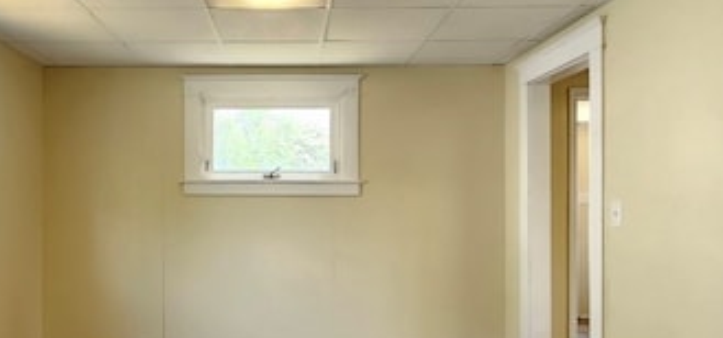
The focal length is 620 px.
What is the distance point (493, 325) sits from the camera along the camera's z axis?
449 centimetres

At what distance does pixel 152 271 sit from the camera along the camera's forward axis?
4.18 metres

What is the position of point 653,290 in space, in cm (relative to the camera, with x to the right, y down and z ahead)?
(120, 53, 280)

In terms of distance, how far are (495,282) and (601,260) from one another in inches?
55.0

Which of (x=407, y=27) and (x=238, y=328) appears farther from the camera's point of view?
(x=238, y=328)

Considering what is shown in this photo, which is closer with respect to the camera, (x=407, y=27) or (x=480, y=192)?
(x=407, y=27)

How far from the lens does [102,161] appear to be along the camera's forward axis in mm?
4182

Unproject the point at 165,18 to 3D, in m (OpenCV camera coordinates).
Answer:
(-1.03, -0.78, 3.17)

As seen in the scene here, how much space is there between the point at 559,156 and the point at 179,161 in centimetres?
266

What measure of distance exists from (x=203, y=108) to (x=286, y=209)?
933 millimetres

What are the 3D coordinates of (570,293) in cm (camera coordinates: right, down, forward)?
(143, 89, 456)

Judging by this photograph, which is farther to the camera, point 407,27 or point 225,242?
point 225,242

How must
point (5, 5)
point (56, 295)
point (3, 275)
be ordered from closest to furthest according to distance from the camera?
point (5, 5)
point (3, 275)
point (56, 295)

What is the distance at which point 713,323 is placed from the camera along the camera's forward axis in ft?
8.00

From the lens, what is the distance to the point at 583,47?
3.43m

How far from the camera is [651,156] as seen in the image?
285cm

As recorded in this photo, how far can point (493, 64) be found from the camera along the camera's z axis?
4571 millimetres

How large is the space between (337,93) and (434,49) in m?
0.76

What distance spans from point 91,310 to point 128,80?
167cm

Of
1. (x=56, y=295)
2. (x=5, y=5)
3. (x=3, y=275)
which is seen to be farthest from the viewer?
(x=56, y=295)

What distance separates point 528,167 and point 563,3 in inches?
50.3

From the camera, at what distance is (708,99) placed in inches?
99.0

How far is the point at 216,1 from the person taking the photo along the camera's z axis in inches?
116
